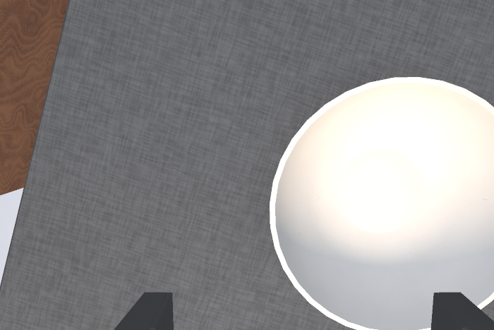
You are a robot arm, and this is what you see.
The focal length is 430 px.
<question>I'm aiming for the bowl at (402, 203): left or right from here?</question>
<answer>My answer: right.</answer>
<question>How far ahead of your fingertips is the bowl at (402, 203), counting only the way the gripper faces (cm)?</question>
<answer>Roughly 16.3 centimetres ahead of the tips.</answer>
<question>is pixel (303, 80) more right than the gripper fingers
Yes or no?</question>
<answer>yes</answer>
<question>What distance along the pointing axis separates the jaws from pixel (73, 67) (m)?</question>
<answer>About 0.177 metres, forward only.</answer>
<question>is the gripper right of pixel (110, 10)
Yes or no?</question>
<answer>yes</answer>
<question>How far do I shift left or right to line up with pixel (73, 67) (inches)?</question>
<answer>5.4 inches to the left, approximately.</answer>
